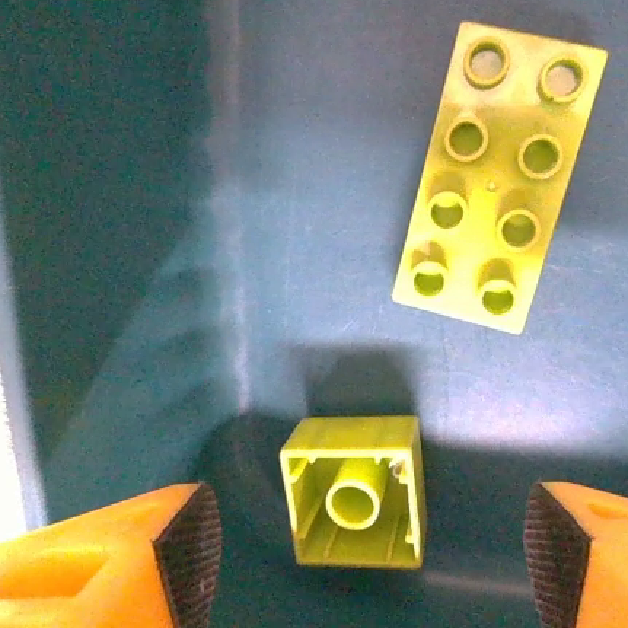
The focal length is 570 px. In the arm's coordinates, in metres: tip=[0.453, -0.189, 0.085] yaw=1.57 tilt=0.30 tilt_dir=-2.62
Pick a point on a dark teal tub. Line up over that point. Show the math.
Dark teal tub: at (110, 242)
Spot straight below the gripper: (403, 389)
Offset right in the picture ≈ -0.053 m
Offset up in the picture ≈ 0.043 m
Picture right, in the arm's axes = (cos(yaw), sin(yaw)) = (cos(1.57), sin(1.57)) = (0.001, 1.000)
Picture up, in the arm's axes = (-sin(yaw), cos(yaw)) = (-1.000, 0.001)
Move = offset right · picture right + offset up · picture up = -0.053 · (0.001, 1.000) + 0.043 · (-1.000, 0.001) = (-0.043, -0.053) m
Goal = tip + move = (0.453, -0.189) + (-0.043, -0.053) = (0.410, -0.242) m
Length of the move = √((-0.043)² + (-0.053)²) = 0.068 m
Lined up already (within 0.02 m)? 0.068 ≥ 0.02, so no
